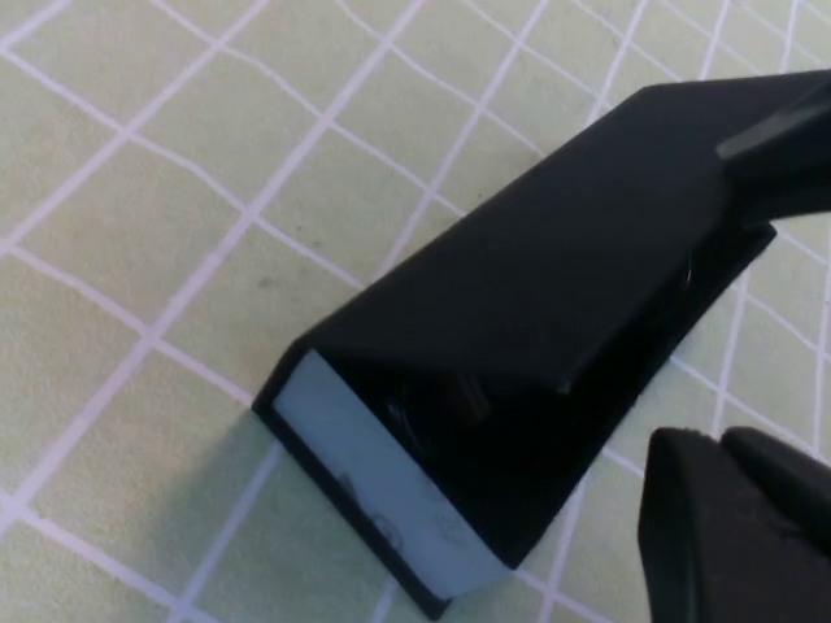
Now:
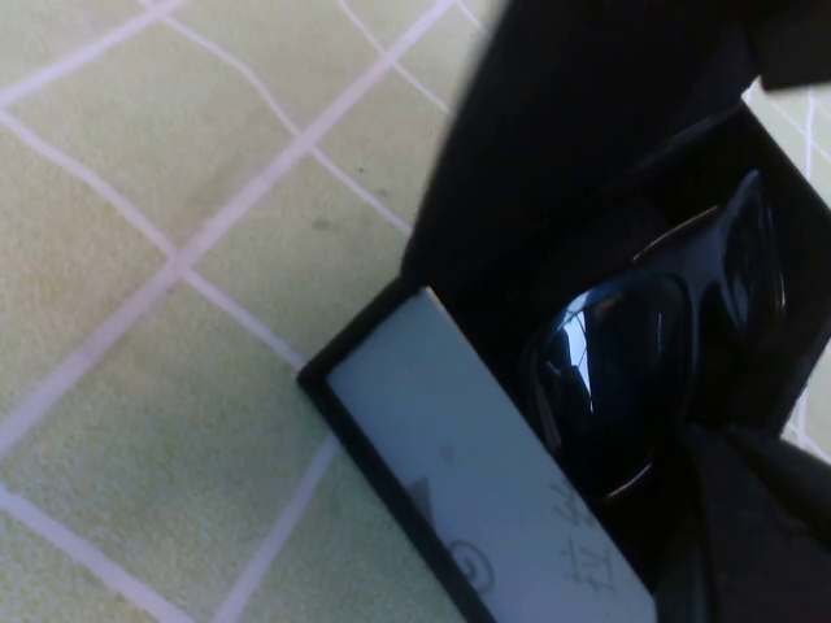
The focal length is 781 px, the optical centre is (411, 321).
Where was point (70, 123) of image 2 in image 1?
[63, 245]
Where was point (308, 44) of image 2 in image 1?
[252, 128]
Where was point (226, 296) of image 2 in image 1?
[187, 356]
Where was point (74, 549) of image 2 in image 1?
[86, 552]
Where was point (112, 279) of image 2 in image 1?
[100, 359]
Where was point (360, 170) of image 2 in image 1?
[299, 229]
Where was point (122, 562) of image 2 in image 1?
[118, 557]
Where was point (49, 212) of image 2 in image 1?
[53, 317]
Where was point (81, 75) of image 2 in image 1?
[69, 204]
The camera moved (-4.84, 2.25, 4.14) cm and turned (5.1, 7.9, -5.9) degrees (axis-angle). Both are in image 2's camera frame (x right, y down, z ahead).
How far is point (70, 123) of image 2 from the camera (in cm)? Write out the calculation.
In image 1: (63, 245)
Lens distortion: small
With the camera's turn undone = (63, 245) rotated by (-5.1, -7.9, 5.9) degrees = (-65, 268)
Shift in y = 268 - 123 = 145 px
Pixels from centre = 268 - 321 = -53 px
Depth = (focal length * move down - pixels from centre * move ahead) / shift = (781 * 2.25 - (-53) * 4.14) / 145 = (1757.25 - (-219.42)) / 145 = 1976.67 / 145 = 13.6 cm
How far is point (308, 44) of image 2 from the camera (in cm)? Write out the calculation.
In image 1: (252, 128)
Lens distortion: small
With the camera's turn undone = (252, 128) rotated by (-5.1, -7.9, 5.9) degrees = (158, 174)
Shift in x = 158 - 308 = -150 px
Pixels from centre = 158 - 411 = -253 px
Depth = (focal length * move right - pixels from centre * move ahead) / shift = (781 * (-4.84) - (-253) * 4.14) / (-150) = (-3780.04 - (-1047.42)) / (-150) = -2732.62 / (-150) = 18.2 cm
